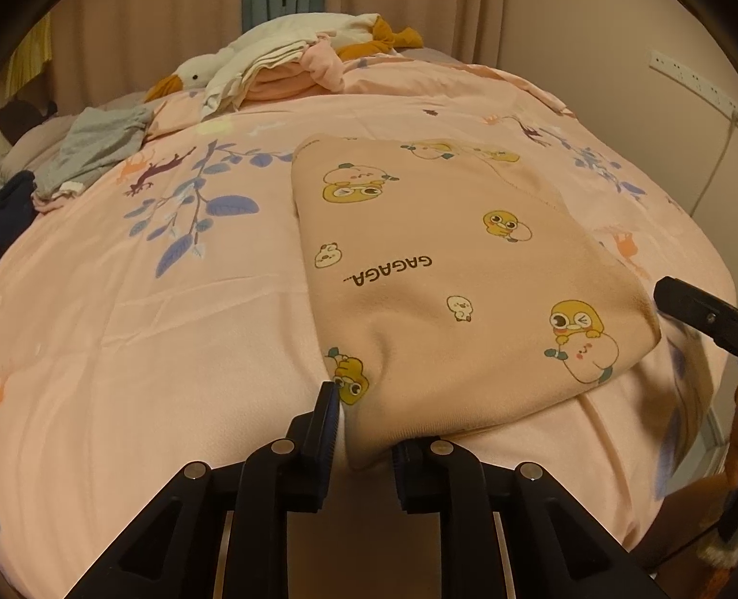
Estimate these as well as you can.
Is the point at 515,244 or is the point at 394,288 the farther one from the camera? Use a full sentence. Comparing the point at 394,288 and the point at 515,244, the more distant object is the point at 515,244.
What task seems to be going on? A peach cloth item with a cartoon print is being folded on a bed.
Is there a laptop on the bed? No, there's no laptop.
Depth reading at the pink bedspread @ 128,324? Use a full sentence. The distance from the camera to the pink bedspread @ 128,324 comes out to 13.1cm.
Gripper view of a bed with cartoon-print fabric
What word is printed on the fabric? GAGAGA
